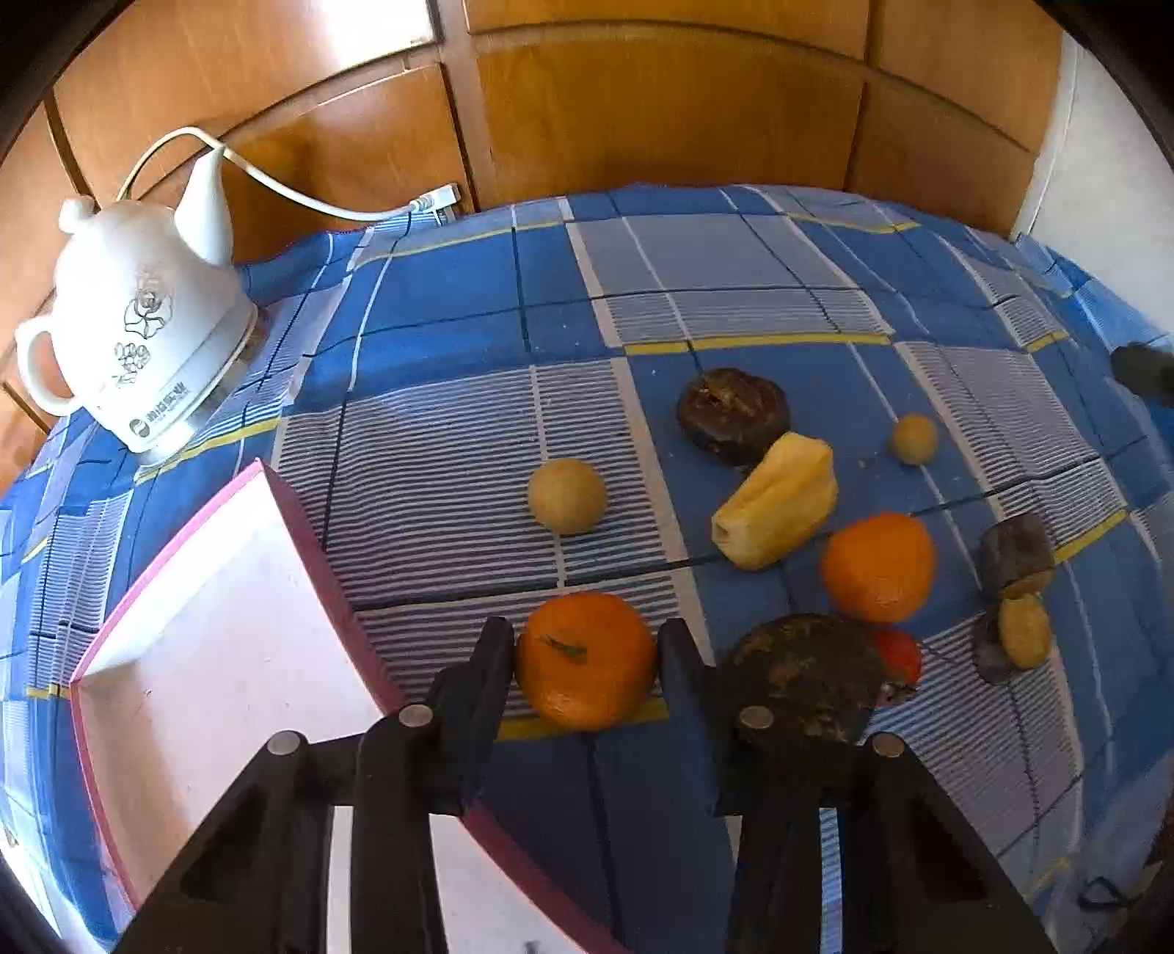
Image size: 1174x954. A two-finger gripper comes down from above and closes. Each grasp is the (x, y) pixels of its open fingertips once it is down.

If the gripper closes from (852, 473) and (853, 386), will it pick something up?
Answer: No

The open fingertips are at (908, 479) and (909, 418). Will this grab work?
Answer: Yes

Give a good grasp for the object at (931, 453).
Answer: [[879, 425], [938, 459]]

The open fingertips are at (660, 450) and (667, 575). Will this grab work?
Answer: No

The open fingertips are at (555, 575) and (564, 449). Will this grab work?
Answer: Yes

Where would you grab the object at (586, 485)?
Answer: [[503, 516], [636, 498]]

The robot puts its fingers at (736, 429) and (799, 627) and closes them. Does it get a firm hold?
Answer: No

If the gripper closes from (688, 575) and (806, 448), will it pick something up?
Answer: Yes

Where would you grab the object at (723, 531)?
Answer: [[716, 473], [830, 564]]

